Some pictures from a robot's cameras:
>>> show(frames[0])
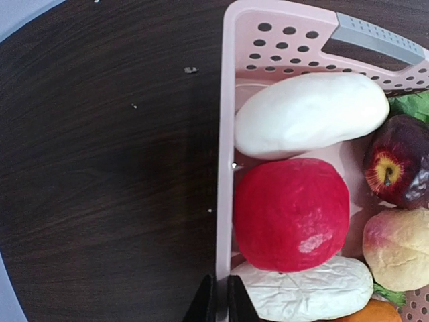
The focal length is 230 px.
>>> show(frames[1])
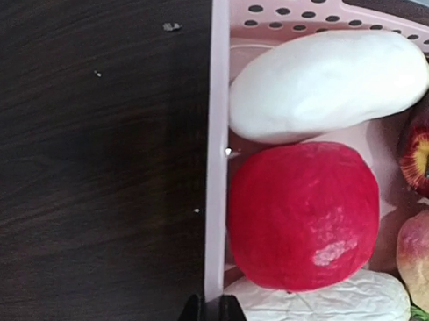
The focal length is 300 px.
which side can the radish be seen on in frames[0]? right
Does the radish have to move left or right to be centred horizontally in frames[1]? left
